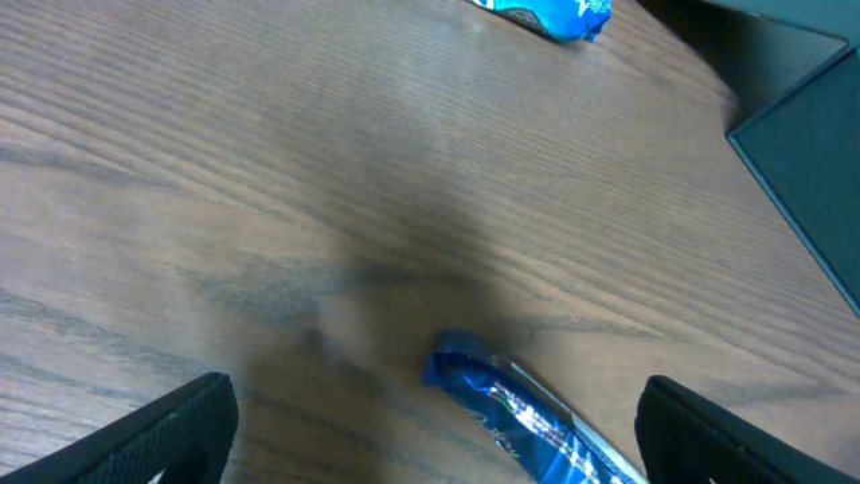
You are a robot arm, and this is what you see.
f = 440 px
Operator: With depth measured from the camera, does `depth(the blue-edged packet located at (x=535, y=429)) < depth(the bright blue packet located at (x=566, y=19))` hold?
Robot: Yes.
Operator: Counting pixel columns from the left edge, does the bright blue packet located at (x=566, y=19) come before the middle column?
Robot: No.
